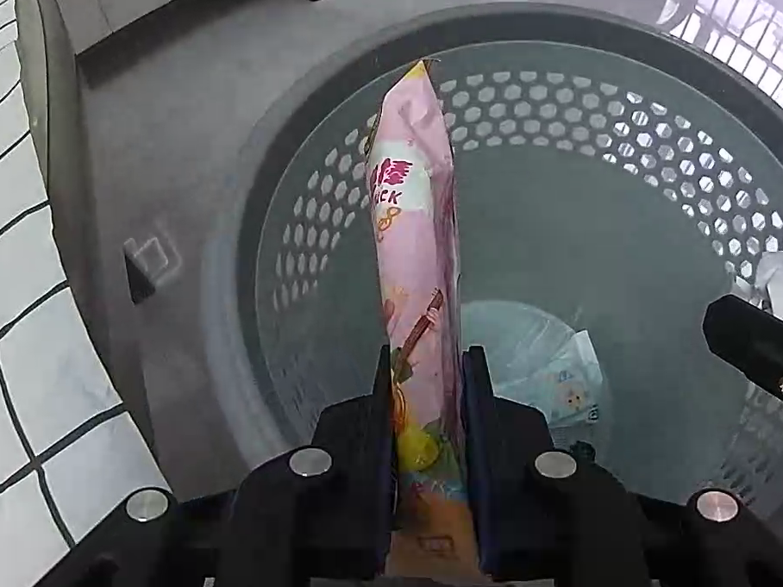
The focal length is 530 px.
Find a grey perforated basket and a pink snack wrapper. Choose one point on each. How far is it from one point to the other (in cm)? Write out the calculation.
Grey perforated basket: at (620, 171), depth ≈ 29.5 cm
Pink snack wrapper: at (410, 155), depth ≈ 12.7 cm
Difference across the image ≈ 11.7 cm
Depth difference = 29.5 − 12.7 = 16.8 cm
Total distance = √(difference across the image² + depth difference²) = √(11.7² + 16.8²) = 20.5 cm
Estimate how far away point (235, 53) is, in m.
1.27
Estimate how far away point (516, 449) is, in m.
0.08
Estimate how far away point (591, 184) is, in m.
0.31
